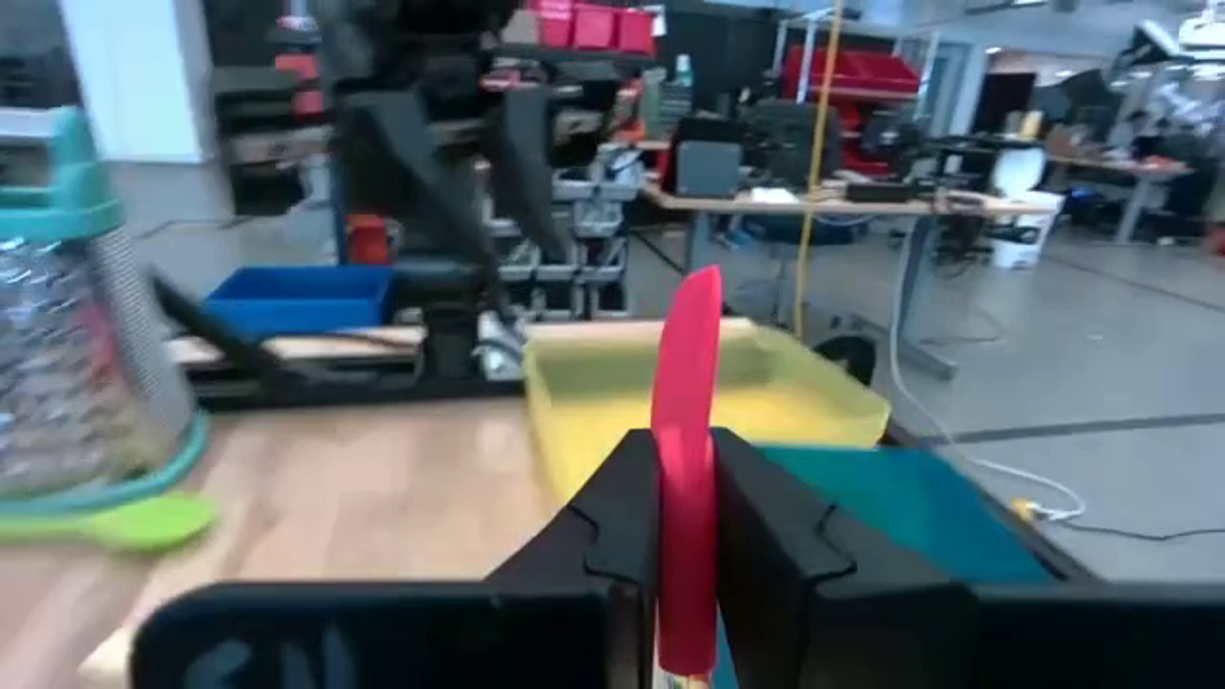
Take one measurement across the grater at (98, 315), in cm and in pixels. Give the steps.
Actual size ≈ 20.9 cm
Edge pixels: (98, 163), (98, 487)
Size in pixels = 487 - 163 = 324 px
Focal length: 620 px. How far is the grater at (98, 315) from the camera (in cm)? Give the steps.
Depth = focal length · actual size / size in pixels = 620 · 20.9 / 324 = 40.0 cm
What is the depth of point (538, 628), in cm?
3.5
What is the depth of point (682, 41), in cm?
437.9
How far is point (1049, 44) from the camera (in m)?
4.549
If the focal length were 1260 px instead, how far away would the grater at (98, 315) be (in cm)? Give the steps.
Depth = focal length · actual size / size in pixels = 1260 · 20.9 / 324 = 81.3 cm
